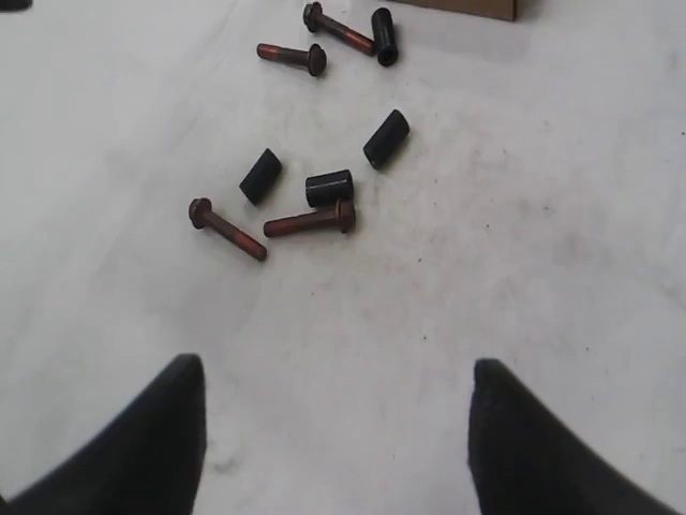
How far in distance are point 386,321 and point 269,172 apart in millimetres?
136

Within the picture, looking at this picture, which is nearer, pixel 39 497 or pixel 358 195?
pixel 39 497

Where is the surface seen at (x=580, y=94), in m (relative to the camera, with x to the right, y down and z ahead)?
(0.130, -0.079, 0.299)

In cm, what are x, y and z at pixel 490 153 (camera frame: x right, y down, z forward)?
(8.3, -4.8, 31.0)

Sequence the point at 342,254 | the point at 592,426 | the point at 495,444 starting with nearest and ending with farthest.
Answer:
the point at 495,444 < the point at 592,426 < the point at 342,254

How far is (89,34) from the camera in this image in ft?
1.665

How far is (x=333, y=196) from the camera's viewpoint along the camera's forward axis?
1.092ft

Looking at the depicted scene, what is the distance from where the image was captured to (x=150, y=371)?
34.7 centimetres

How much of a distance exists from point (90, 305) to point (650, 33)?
399 millimetres

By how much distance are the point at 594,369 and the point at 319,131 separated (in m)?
0.225

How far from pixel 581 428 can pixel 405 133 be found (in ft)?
0.624

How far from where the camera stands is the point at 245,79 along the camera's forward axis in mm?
409

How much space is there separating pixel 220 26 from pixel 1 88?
0.807 ft

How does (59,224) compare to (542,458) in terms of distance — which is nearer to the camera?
(542,458)

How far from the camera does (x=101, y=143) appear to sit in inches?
17.71

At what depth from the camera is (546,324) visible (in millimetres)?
253

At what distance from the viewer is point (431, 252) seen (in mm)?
299

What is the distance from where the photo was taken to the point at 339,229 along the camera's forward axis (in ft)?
1.075

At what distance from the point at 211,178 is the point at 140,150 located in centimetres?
8.2

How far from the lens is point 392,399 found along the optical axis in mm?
272

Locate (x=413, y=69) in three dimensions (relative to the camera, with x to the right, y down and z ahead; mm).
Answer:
(43, -110, 351)

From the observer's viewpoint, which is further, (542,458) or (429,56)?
(429,56)

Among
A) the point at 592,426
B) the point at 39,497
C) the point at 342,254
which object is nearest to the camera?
the point at 39,497
